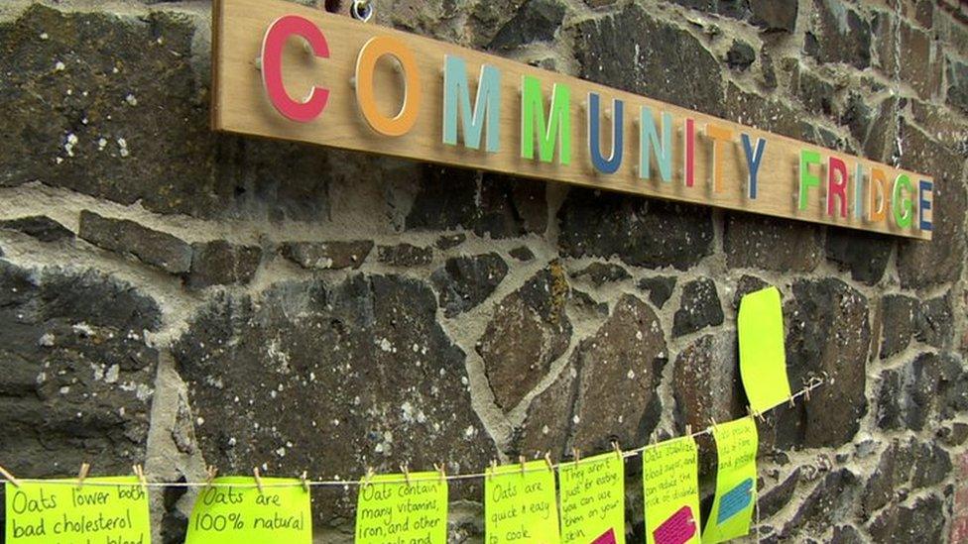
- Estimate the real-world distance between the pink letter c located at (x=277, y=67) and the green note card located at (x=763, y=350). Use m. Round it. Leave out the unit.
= 1.1
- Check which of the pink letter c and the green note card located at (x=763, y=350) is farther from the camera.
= green note card
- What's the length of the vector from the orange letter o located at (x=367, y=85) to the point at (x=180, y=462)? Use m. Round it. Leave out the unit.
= 0.4
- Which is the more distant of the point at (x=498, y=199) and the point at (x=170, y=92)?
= point at (x=498, y=199)
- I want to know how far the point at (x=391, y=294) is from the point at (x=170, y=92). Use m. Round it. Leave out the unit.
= 0.4
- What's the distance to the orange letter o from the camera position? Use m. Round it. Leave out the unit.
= 1.7
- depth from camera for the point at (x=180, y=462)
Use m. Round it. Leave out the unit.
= 1.6
